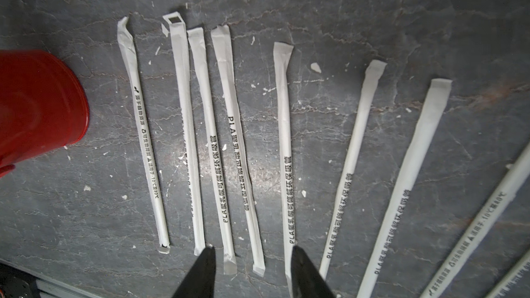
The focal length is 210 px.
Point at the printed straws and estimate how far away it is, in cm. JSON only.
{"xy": [285, 146], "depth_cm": 17.6}
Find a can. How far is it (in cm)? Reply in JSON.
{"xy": [21, 108], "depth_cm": 16.0}
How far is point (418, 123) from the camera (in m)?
0.153
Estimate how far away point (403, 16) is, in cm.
13.7
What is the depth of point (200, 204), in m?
0.219
